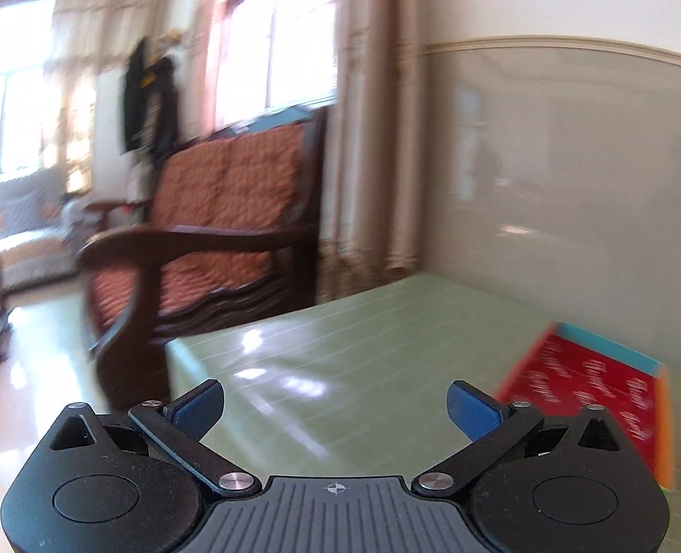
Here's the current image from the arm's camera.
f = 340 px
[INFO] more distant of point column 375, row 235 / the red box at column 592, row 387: Point column 375, row 235.
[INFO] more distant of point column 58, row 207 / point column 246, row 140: Point column 58, row 207.
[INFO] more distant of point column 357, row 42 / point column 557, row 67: Point column 357, row 42.
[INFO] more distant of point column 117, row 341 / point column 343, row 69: Point column 343, row 69.
